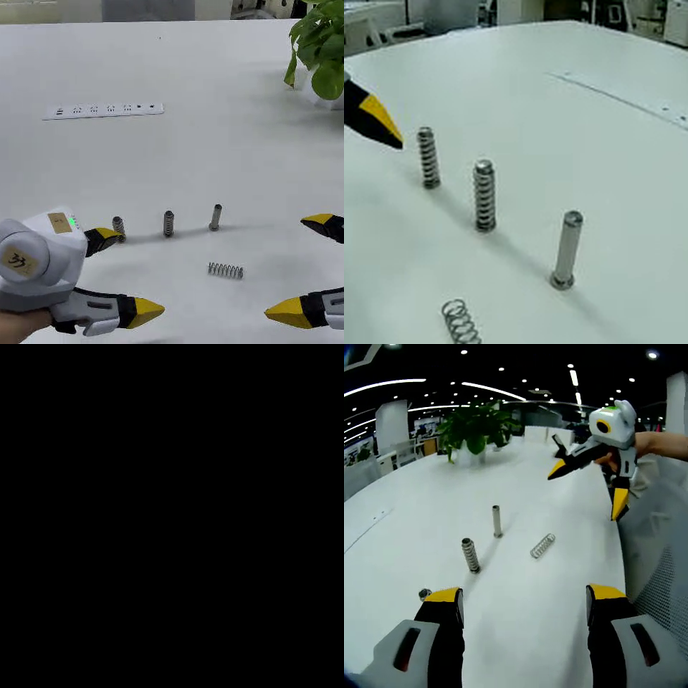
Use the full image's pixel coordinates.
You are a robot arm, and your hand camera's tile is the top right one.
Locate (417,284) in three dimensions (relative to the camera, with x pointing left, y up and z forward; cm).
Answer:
(7.0, -7.9, 24.2)

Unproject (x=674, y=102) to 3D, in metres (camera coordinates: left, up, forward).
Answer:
(-0.278, 0.129, 0.590)

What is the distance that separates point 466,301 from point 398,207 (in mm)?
125

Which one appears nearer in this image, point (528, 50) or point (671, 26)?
point (528, 50)

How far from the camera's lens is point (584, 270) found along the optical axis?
260 mm

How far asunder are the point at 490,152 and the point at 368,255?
0.613ft

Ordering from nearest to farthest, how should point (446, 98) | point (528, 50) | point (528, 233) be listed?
point (528, 233) → point (446, 98) → point (528, 50)

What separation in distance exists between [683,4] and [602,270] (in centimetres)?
551.3

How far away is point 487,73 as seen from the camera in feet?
2.166

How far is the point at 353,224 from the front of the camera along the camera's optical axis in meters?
0.294

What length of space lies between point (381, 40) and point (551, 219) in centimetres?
259.8

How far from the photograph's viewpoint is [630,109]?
0.539 metres

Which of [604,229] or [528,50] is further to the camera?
[528,50]

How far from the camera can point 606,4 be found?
359.0cm

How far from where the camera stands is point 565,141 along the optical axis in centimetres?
43.3

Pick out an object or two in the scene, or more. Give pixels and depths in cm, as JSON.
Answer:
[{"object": "bare pin", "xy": [566, 246], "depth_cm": 22.6}, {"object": "loose spring", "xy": [466, 338], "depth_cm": 20.3}]

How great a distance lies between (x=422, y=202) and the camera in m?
0.325

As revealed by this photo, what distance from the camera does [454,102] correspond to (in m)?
0.530
